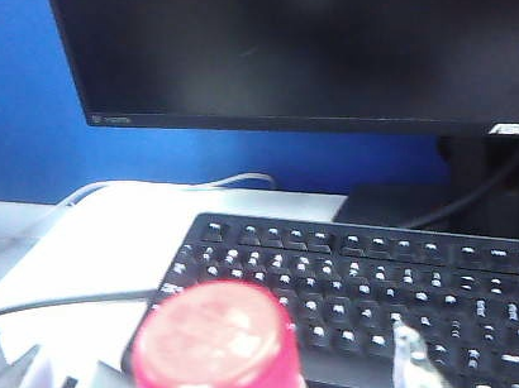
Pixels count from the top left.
Estimate how far from the lens the red cap is. In inches, please. No need to be exact. Answer: 5
Gripper-frame vertical error to the red cap in inches? No need to be exact. Use signs: + is up. Answer: -1
